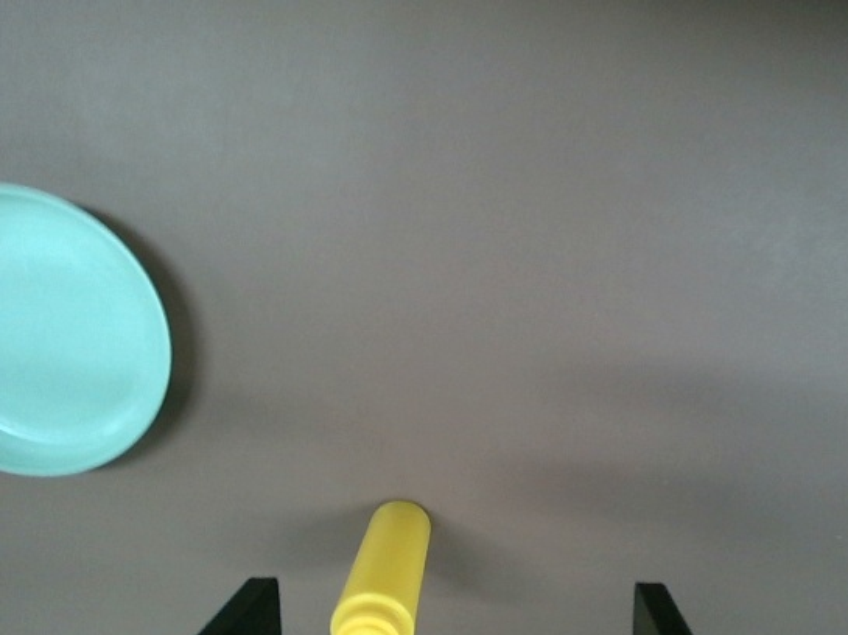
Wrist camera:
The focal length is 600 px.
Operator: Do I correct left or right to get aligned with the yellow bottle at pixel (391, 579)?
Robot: left
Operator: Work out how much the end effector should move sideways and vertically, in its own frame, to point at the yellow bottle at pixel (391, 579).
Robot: left by 5.4 cm; down by 8.5 cm
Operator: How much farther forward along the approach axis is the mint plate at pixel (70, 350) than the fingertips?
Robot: around 27.8 cm
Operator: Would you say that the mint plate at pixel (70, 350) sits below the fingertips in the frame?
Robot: no
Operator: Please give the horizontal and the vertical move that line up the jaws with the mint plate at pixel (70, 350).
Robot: left by 29.8 cm; up by 4.6 cm
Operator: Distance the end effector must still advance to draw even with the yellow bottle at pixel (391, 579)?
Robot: around 18.9 cm
